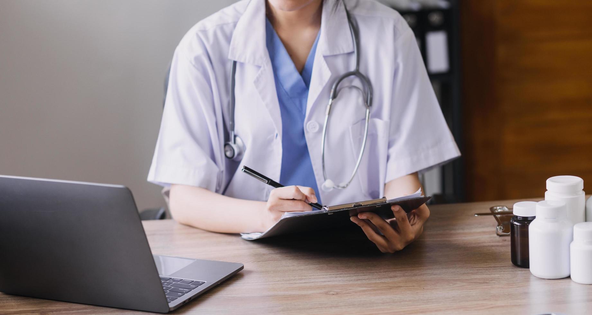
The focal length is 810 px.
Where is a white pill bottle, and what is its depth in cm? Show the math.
Pixel: (550, 240)
Edges: (549, 278), (551, 200)
Span in the image = sqrt((551 - 549)^2 + (278 - 200)^2) = 78 px
Physical span: about 10.3 cm
Distance = focal length * physical span / span in the image = 810 * 10.3 / 78 = 107.0 cm
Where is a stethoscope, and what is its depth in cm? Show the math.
Pixel: (366, 85)
Edges: (229, 158), (371, 85)
Span in the image = sqrt((371 - 229)^2 + (158 - 85)^2) = 160 px
Physical span: about 29.3 cm
Distance = focal length * physical span / span in the image = 810 * 29.3 / 160 = 148.3 cm
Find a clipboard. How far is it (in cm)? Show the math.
Pixel: (336, 215)
Edges: (242, 235), (430, 198)
Span in the image = sqrt((430 - 242)^2 + (235 - 198)^2) = 192 px
Physical span: about 27.8 cm
Distance = focal length * physical span / span in the image = 810 * 27.8 / 192 = 117.3 cm
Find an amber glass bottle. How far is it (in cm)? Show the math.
Pixel: (521, 232)
Edges: (517, 266), (524, 201)
Span in the image = sqrt((524 - 517)^2 + (266 - 201)^2) = 65 px
Physical span: about 9.0 cm
Distance = focal length * physical span / span in the image = 810 * 9.0 / 65 = 112.2 cm
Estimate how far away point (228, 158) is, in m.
1.52
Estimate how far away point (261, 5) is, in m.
1.53
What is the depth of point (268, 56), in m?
1.50
